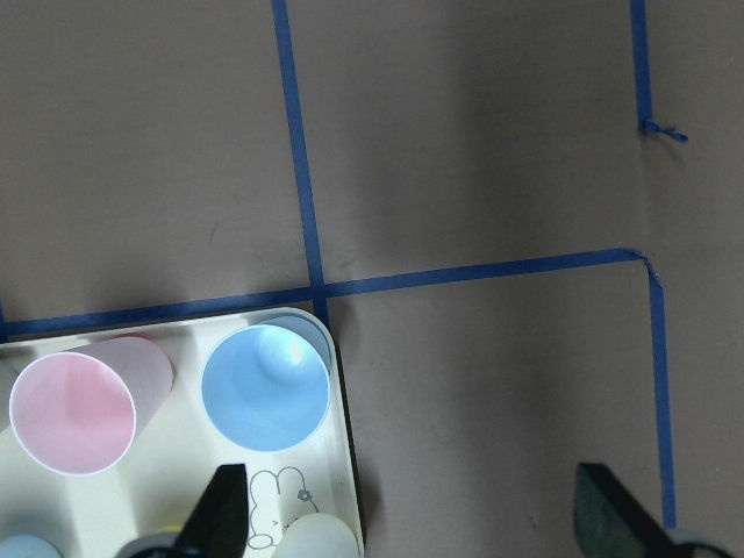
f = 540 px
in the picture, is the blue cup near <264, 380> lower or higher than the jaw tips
higher
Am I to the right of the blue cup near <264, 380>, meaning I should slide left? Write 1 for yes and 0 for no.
1
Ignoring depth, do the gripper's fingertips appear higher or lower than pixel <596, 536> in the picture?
higher
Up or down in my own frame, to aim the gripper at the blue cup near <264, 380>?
down
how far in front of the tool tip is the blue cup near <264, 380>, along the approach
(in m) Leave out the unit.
0.222
